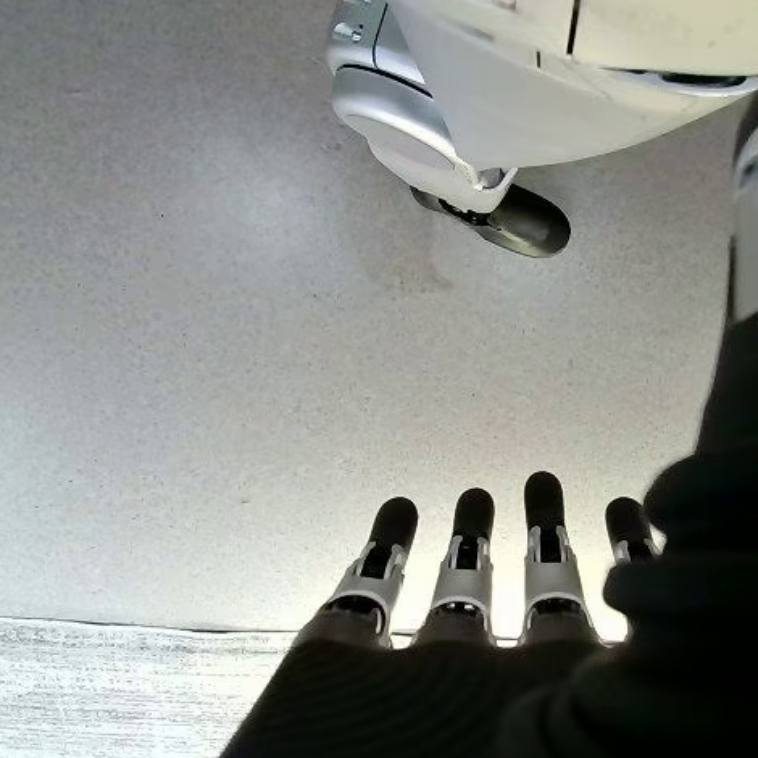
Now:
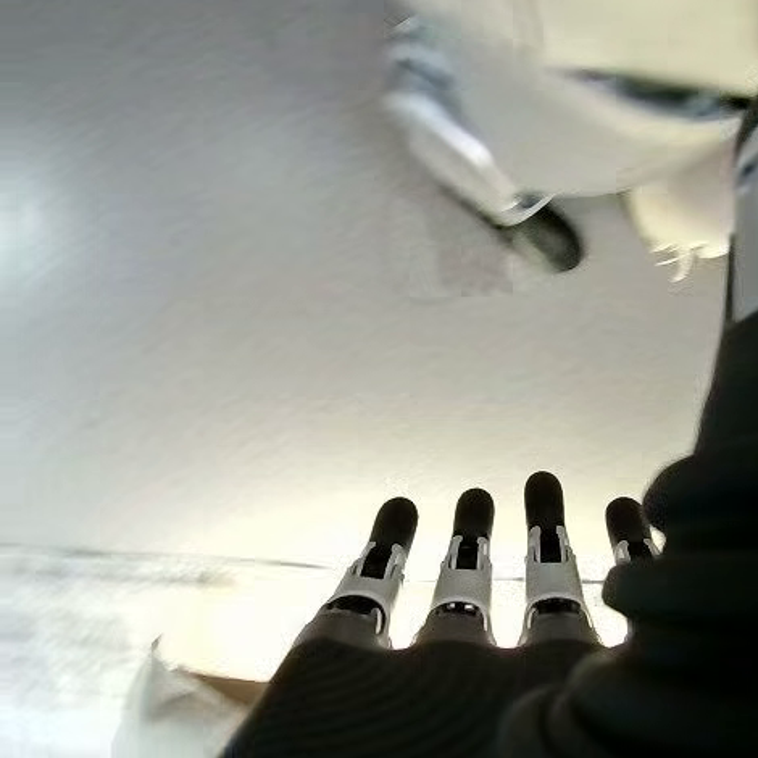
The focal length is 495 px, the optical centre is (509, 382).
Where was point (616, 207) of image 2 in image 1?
out of view
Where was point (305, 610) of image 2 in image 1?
hidden
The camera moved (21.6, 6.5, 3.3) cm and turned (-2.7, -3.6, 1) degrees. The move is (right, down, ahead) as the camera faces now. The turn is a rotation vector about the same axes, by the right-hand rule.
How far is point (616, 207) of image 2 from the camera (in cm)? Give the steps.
Match in image 1: out of view, so can't triangulate
Depth by eye ≈ 46.8 cm
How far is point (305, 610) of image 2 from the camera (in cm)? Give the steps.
Match in image 1: hidden, so can't triangulate
Depth by eye ≈ 64.0 cm
